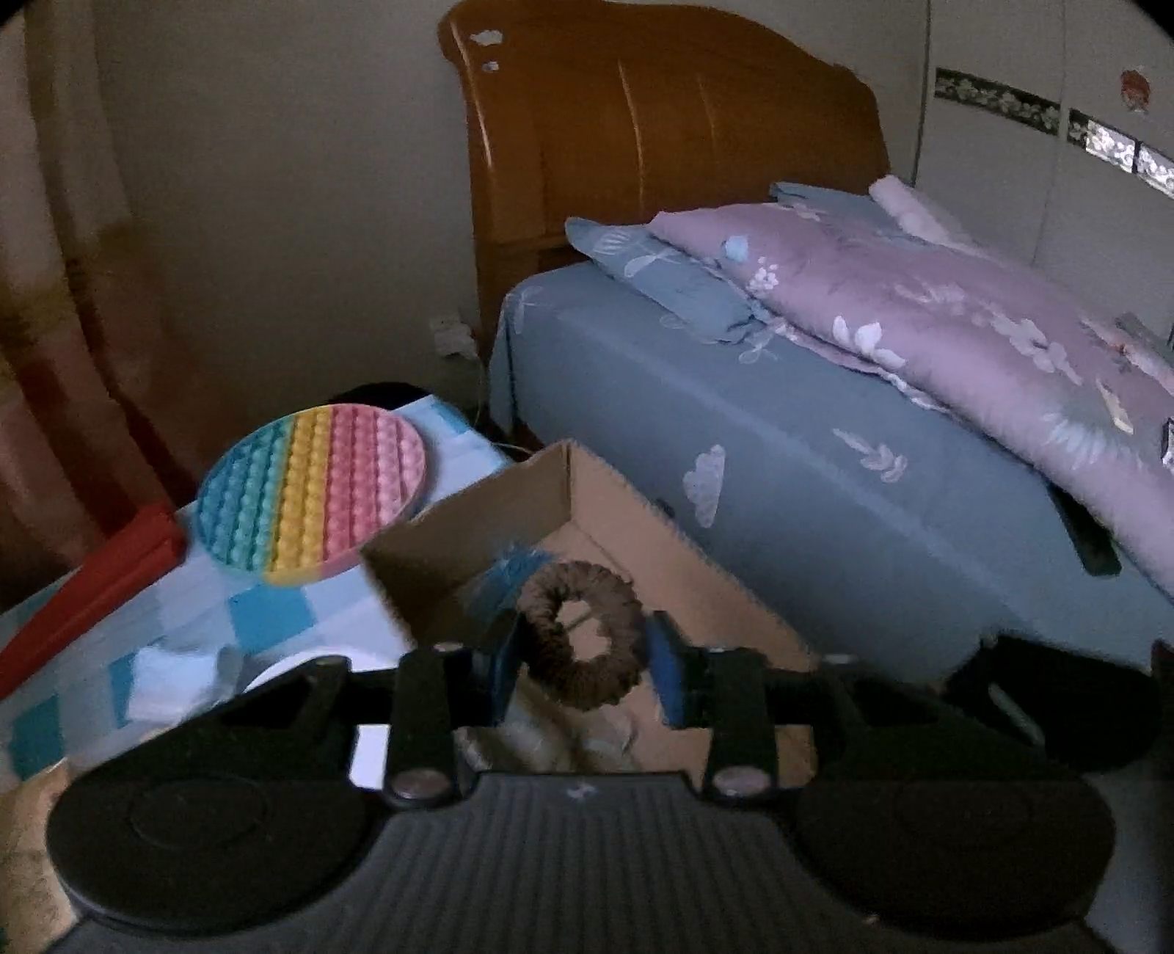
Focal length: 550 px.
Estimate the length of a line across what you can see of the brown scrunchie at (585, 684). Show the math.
Real span ≈ 3.8 cm
Edges: (575, 561), (589, 710)
Span in pixels = sqrt((589 - 575)^2 + (710 - 561)^2) = 150 px
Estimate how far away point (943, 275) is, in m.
0.732
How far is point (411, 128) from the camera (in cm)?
83.7
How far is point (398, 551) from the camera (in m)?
0.262
